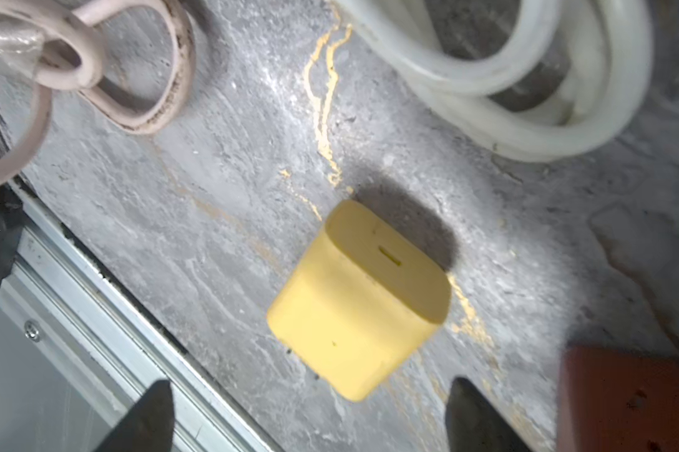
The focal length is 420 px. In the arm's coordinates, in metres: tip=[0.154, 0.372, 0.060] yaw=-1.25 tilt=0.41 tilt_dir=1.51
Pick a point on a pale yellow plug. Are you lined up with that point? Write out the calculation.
Pale yellow plug: pixel (359, 307)
Spot straight below the gripper: (354, 328)
Error right in the image: about 0.001 m
Error up in the image: about 0.007 m
Image right, in the arm's axes = (cos(yaw), sin(yaw)) = (cos(-1.25), sin(-1.25)) = (0.315, -0.949)
Image up, in the arm's axes = (-sin(yaw), cos(yaw)) = (0.949, 0.315)
Move = error right * image right + error up * image up = 0.001 * (0.315, -0.949) + 0.007 * (0.949, 0.315) = (0.007, 0.001) m
Target = tip + move = (0.154, 0.372) + (0.007, 0.001) = (0.161, 0.373) m
Distance to move = sqrt(0.007^2 + 0.001^2) = 0.007 m
Lined up (within 0.02 m)? 0.007 < 0.02, so yes
